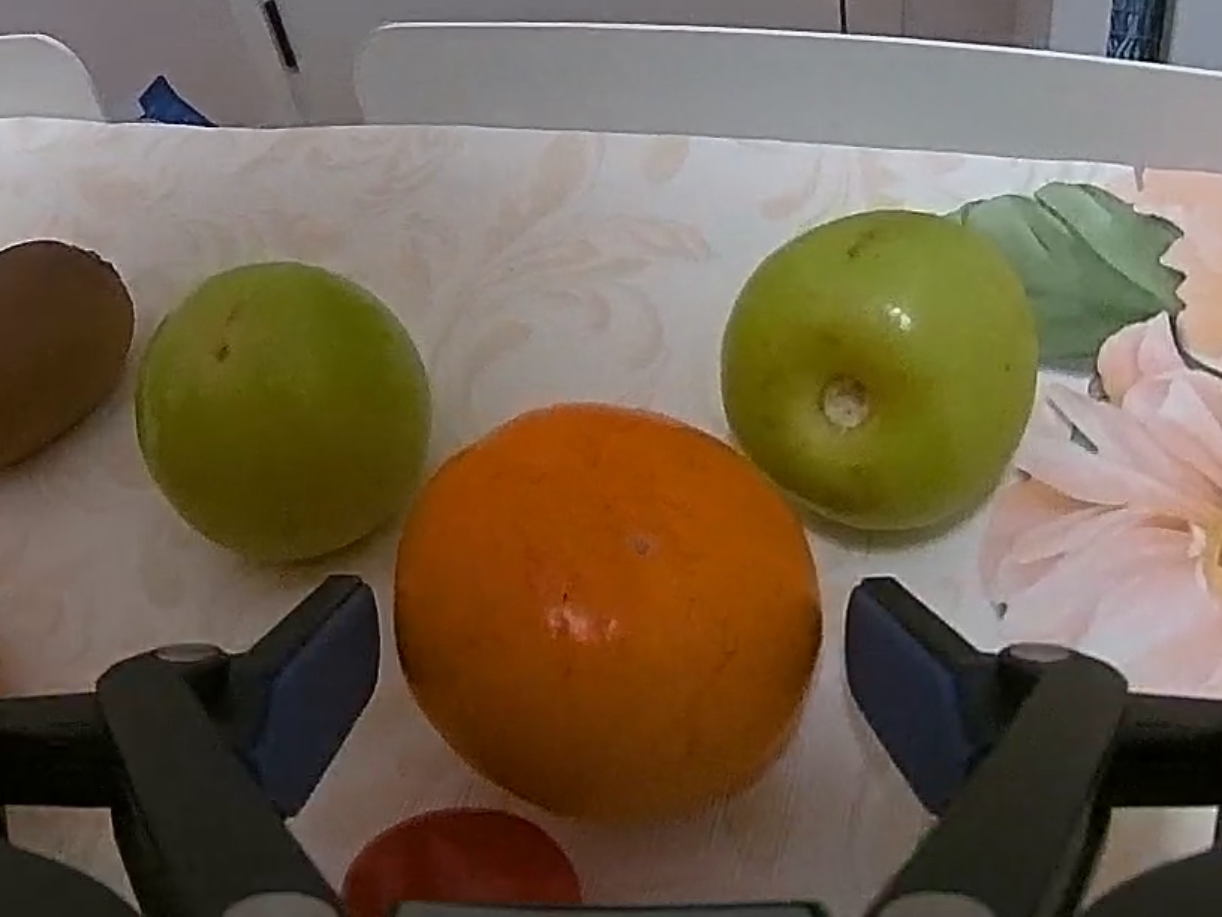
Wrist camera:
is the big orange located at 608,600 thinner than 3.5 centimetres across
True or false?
False.
